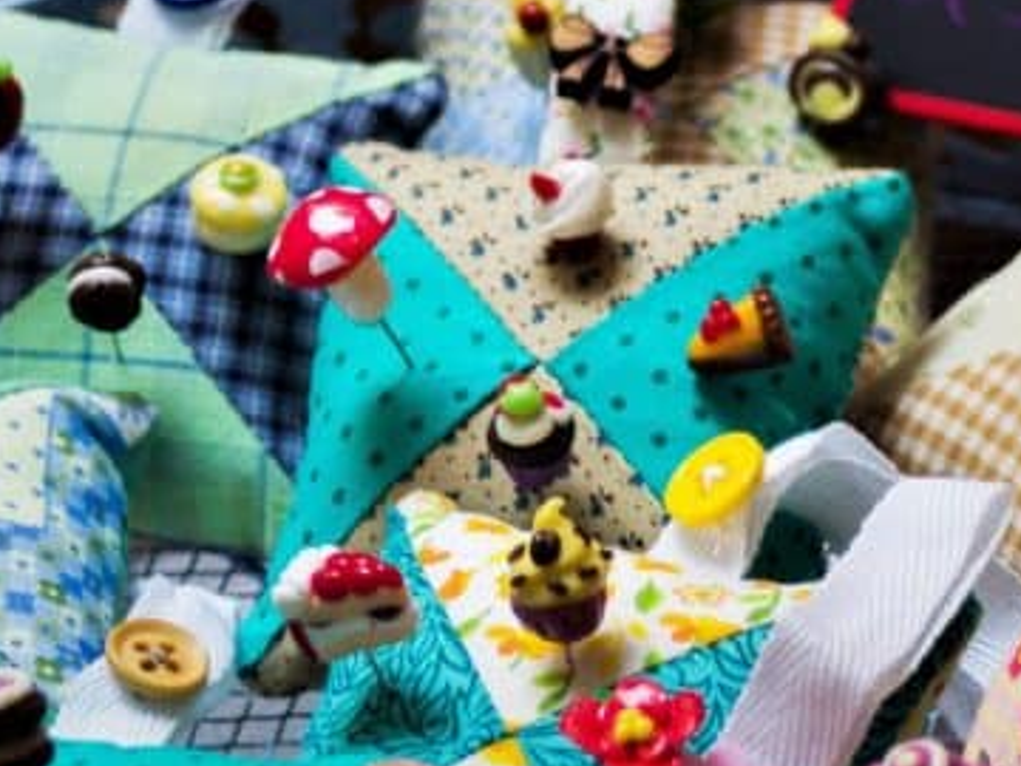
To pick up the mushroom-topped pin at (338, 253), how wide is it across? Reply in plain English. My estimate is 1.9 cm.
Say the depth of the mushroom-topped pin at (338, 253). Reply in plain English. Roughly 71.2 cm.
Please compare the star-shaped patchwork pincushion at (140, 214) and the white ribbon loop at (863, 634) and say which is nearer to the camera. Reply in plain English. That's the white ribbon loop.
How much is the distance from the white ribbon loop at (863, 634) to the mushroom-topped pin at (338, 253)? Reply in plain English. I get 10.6 cm.
